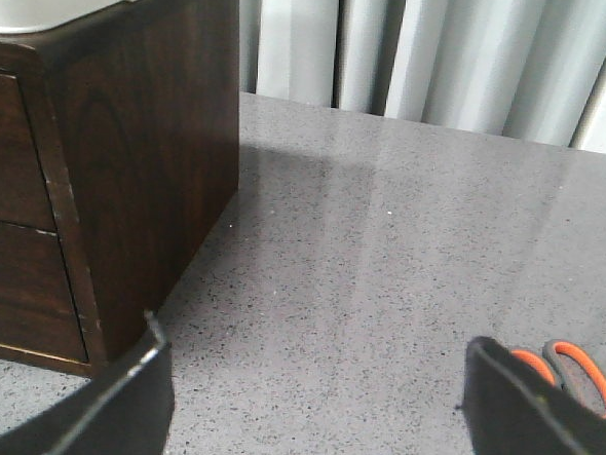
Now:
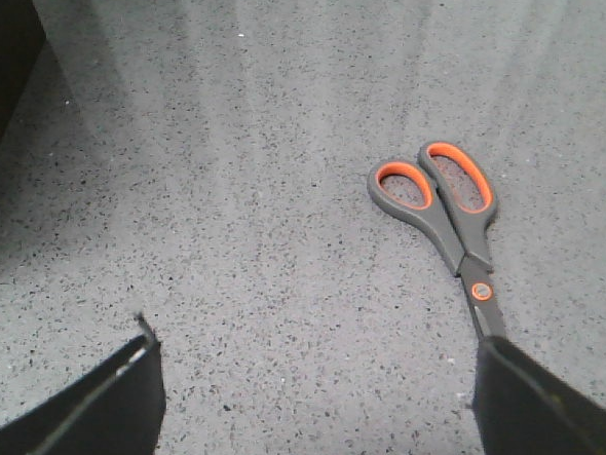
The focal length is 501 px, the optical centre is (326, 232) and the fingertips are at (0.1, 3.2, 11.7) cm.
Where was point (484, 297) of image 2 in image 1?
out of view
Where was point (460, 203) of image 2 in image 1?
[583, 404]
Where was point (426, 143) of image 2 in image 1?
[552, 339]
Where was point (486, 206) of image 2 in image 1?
out of view
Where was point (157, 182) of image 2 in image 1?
[308, 319]
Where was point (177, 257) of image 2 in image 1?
[317, 389]
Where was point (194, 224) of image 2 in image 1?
[334, 363]
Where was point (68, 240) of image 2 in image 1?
[230, 352]
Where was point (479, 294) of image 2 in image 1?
out of view
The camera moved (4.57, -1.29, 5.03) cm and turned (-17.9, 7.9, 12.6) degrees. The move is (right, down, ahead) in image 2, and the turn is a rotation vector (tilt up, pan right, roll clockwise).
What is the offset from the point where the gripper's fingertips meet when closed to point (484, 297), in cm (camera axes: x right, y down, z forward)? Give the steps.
In image 1: out of view, so can't triangulate
Estimated depth ≈ 27.9 cm
Right of the camera = (x - centre x) * depth / focal length = (484 - 326) * 27.9 / 501 = 8.8 cm
Down from the camera = (y - centre y) * depth / focal length = (297 - 232) * 27.9 / 501 = 3.6 cm
From the fingertips = (right, down, depth) - fingertips = (8.8, 3.6, 27.9) - (0.1, 3.2, 11.7) = (8.7, 0.4, 16.2) cm
Between the fingers? no
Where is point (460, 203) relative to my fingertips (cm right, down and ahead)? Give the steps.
In image 1: (583, 404)
Lens distortion: too large to triangulate
Estimated depth ≈ 32.0 cm
Right of the camera = (x - centre x) * depth / focal length = (460 - 326) * 32.0 / 501 = 8.6 cm
Down from the camera = (y - centre y) * depth / focal length = (203 - 232) * 32.0 / 501 = -1.9 cm
From the fingertips = (right, down, depth) - fingertips = (8.6, -1.9, 32.0) - (0.1, 3.2, 11.7) = (8.5, -5.1, 20.3) cm
Between the fingers? no
